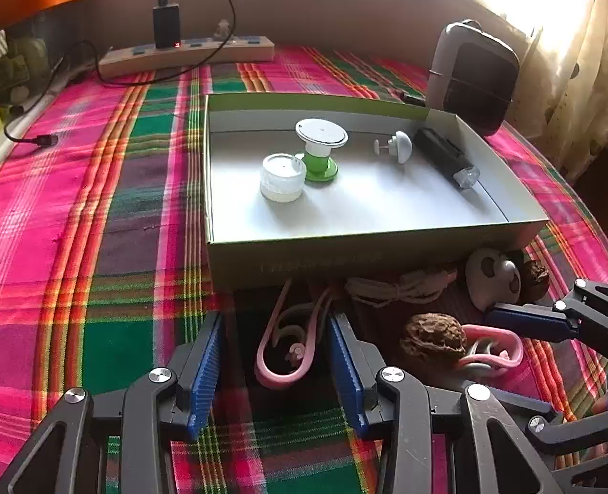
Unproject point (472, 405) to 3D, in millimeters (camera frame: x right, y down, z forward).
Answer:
(47, 43, 63)

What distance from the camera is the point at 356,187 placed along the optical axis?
19.8 cm

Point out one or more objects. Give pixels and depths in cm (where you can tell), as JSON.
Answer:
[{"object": "pink clip", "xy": [287, 344], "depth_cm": 12.3}, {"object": "clear jar", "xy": [282, 178]}, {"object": "green spool", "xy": [319, 147], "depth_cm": 17.7}, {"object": "white knob", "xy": [397, 146], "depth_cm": 21.1}, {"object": "plaid cloth", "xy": [60, 229], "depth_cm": 13.6}, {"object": "black torch", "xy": [445, 152], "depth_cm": 22.2}]

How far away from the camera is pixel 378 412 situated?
7.0 cm

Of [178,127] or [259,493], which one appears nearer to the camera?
[259,493]

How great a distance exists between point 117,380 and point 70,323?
0.040 meters

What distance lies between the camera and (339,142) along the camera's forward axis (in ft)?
0.567

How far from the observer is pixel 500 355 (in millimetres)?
119

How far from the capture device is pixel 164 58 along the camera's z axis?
306mm

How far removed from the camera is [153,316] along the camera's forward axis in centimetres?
12.0

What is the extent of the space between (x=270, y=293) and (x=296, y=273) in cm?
1.7

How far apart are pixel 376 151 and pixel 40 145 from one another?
11.90 inches

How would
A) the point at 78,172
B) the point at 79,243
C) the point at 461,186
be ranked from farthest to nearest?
the point at 461,186 → the point at 78,172 → the point at 79,243

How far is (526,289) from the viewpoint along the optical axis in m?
0.155

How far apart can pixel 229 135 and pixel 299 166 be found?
0.079m

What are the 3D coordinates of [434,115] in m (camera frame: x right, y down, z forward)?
(0.129, -0.125, 0.246)

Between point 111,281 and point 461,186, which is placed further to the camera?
point 461,186

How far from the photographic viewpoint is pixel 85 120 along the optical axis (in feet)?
0.699
